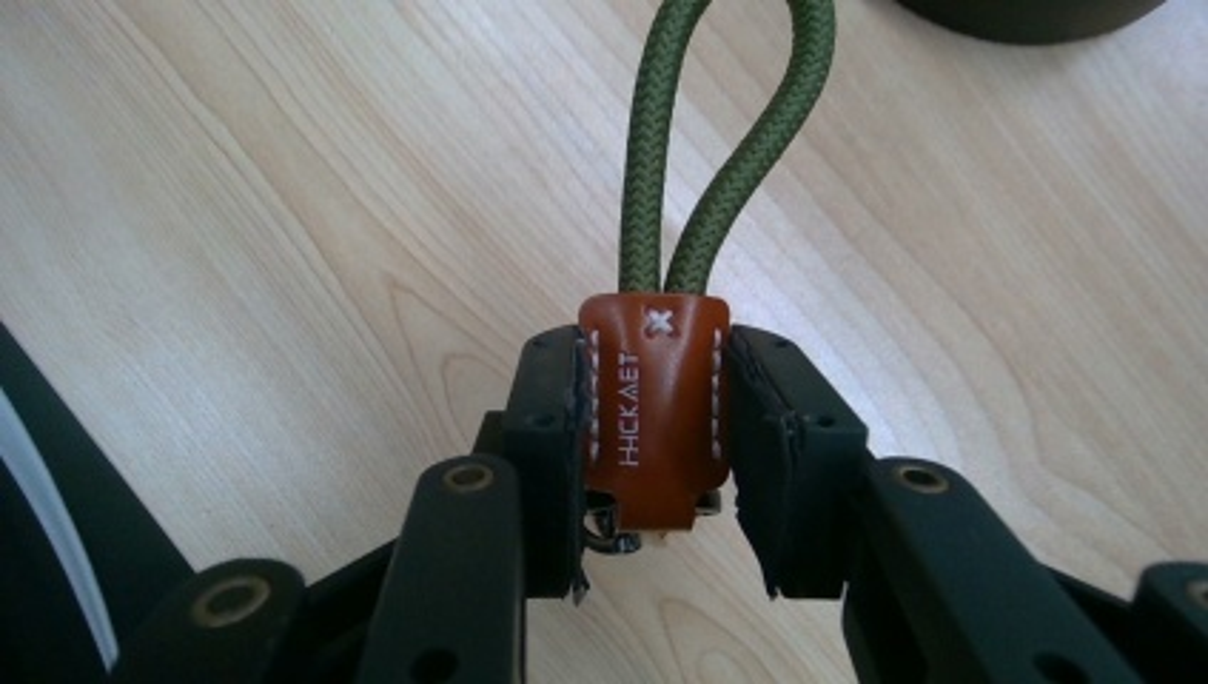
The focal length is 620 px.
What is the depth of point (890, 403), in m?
0.194
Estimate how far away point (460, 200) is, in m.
0.196
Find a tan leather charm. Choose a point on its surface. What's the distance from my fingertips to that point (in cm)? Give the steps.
Where the fingertips would meet: at (651, 377), depth ≈ 11.2 cm
Tan leather charm: at (656, 334), depth ≈ 9.7 cm
Forward = object depth − fingertip depth = 9.7 − 11.2 = -1.5 cm
Right of the fingertips ≈ 0.0 cm
Down from the fingertips ≈ -0.8 cm
Straight-line distance = √(forward² + right² + down²) = √((-1.5)² + 0.0² + (-0.8)²) = 1.7 cm
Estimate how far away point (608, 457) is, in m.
0.098
